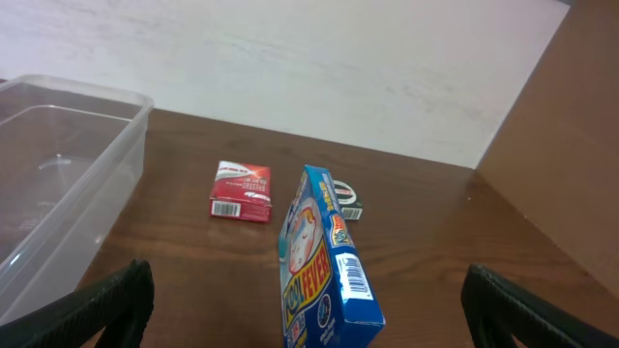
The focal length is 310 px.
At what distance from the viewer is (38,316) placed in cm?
6.2

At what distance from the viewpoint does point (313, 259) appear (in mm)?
242

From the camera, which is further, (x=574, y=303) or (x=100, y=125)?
(x=574, y=303)

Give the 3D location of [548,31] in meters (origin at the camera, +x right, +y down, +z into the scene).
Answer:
(0.456, -0.267, 0.585)

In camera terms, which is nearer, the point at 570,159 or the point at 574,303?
the point at 574,303

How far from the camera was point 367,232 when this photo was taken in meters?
0.418

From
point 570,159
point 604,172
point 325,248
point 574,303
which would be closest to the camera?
point 325,248

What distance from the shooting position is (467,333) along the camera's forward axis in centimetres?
31.8

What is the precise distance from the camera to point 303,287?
24.9 cm

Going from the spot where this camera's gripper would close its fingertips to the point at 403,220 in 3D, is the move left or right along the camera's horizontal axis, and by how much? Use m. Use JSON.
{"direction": "right", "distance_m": 0.145}

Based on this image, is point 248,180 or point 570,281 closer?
point 248,180

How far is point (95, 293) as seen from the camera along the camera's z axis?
0.072 m

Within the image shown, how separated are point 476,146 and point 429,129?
132 mm

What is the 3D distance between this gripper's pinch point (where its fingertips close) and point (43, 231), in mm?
177

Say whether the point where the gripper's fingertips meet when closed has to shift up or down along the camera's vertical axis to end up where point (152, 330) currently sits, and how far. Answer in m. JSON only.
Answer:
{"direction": "down", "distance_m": 0.087}

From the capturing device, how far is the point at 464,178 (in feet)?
2.223

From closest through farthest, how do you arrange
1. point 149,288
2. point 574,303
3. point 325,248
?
1. point 149,288
2. point 325,248
3. point 574,303

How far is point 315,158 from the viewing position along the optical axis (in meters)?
0.570

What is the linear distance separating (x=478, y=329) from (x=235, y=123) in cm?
56.1

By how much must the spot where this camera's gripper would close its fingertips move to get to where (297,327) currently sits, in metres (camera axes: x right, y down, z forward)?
(-0.007, 0.083, 0.145)

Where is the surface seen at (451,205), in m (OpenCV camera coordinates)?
(0.254, 0.057, 0.549)

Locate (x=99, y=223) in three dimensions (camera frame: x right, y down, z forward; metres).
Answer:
(-0.186, 0.046, 0.279)

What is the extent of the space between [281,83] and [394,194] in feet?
0.914

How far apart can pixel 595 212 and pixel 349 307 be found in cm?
52.5

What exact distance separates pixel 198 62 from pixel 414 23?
37.8 centimetres

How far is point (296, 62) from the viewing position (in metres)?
0.551

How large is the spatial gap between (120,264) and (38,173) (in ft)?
0.553
